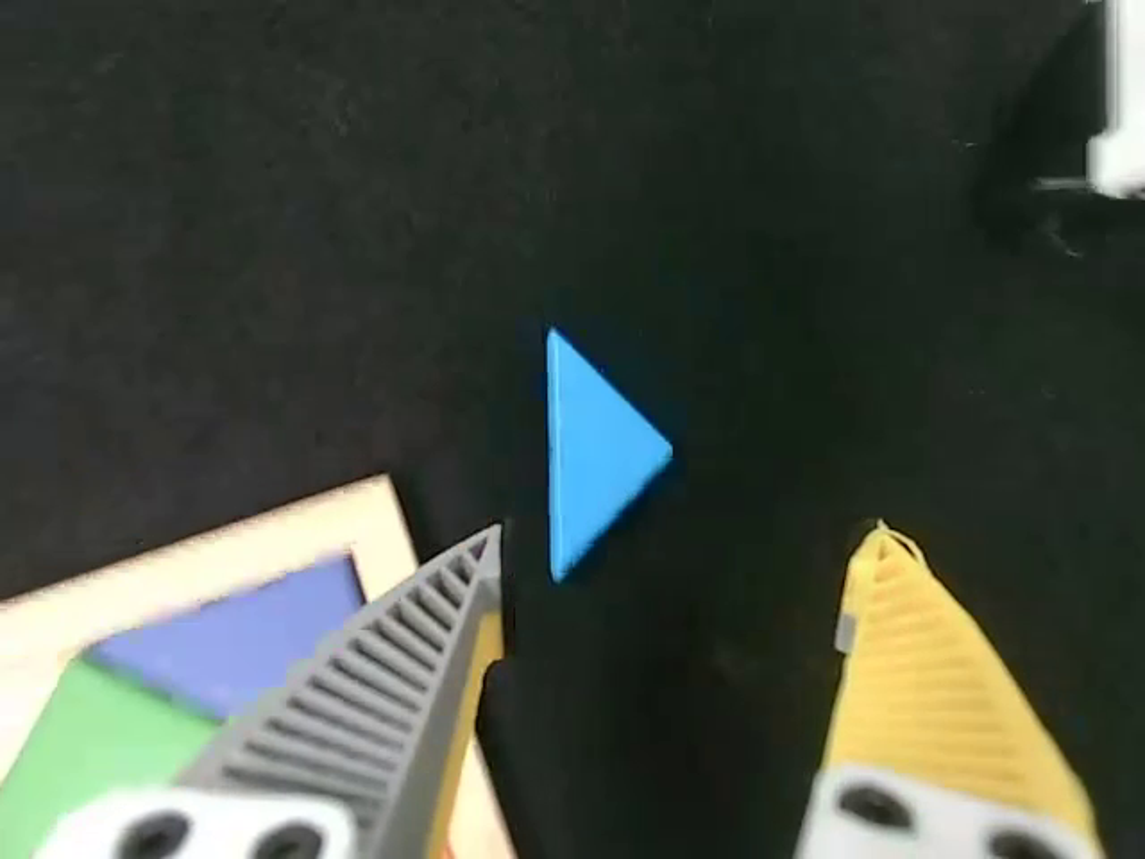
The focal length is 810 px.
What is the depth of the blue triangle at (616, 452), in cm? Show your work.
Physical size ≈ 2.5 cm
Opposite edges: (547, 454), (671, 452)
Size in the image = √((671 - 547)² + (454 - 452)²) = 124 px
Distance from the camera = focal length · physical size / size in the image = 810 · 2.5 / 124 = 16.3 cm
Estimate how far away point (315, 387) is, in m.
0.156
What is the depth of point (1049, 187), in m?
0.173
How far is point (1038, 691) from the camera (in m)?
0.169
